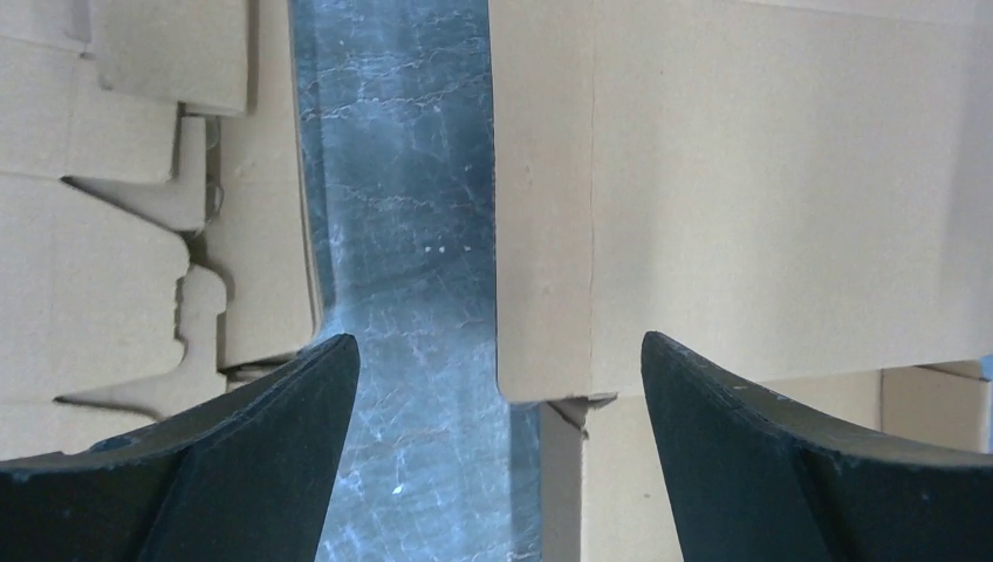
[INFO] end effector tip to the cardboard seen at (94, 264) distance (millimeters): 169
